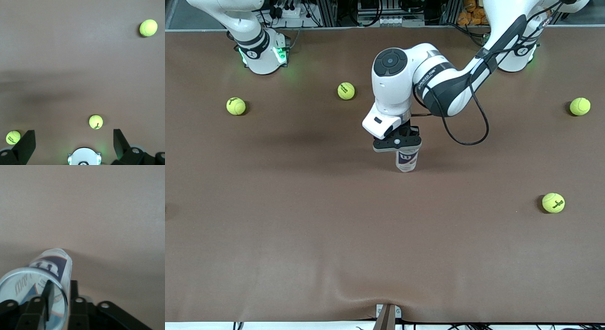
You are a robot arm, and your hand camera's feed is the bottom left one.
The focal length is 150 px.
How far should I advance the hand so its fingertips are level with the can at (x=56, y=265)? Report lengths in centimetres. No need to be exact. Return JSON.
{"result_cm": 4}

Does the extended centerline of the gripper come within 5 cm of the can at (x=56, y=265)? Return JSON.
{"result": true}

